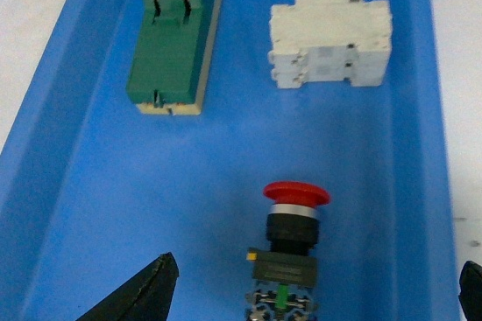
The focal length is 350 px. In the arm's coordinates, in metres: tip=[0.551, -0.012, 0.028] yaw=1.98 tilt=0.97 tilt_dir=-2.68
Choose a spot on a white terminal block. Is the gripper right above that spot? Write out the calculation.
White terminal block: at (328, 36)
Spot straight below the gripper: (307, 294)
Offset right in the picture ≈ 0.016 m
Offset up in the picture ≈ 0.154 m
Picture right, in the arm's axes = (cos(yaw), sin(yaw)) = (cos(1.98), sin(1.98)) = (-0.398, 0.917)
Picture up, in the arm's axes = (-sin(yaw), cos(yaw)) = (-0.917, -0.398)
Move = offset right × picture right + offset up × picture up = 0.016 × (-0.398, 0.917) + 0.154 × (-0.917, -0.398) = (-0.148, -0.047) m
Target = tip + move = (0.551, -0.012) + (-0.148, -0.047) = (0.403, -0.059) m
Distance to move = √((-0.148)² + (-0.047)²) = 0.155 m
Lined up (within 0.02 m)? 0.155 ≥ 0.02, so no
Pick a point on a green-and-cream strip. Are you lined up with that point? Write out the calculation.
Green-and-cream strip: at (172, 45)
Spot straight below the gripper: (307, 294)
Offset right in the picture ≈ -0.087 m
Offset up in the picture ≈ 0.160 m
Picture right, in the arm's axes = (cos(yaw), sin(yaw)) = (cos(1.98), sin(1.98)) = (-0.398, 0.917)
Picture up, in the arm's axes = (-sin(yaw), cos(yaw)) = (-0.917, -0.398)
Move = offset right × picture right + offset up × picture up = -0.087 × (-0.398, 0.917) + 0.160 × (-0.917, -0.398) = (-0.112, -0.143) m
Target = tip + move = (0.551, -0.012) + (-0.112, -0.143) = (0.439, -0.155) m
Distance to move = √((-0.112)² + (-0.143)²) = 0.182 m
Lined up (within 0.02 m)? 0.182 ≥ 0.02, so no
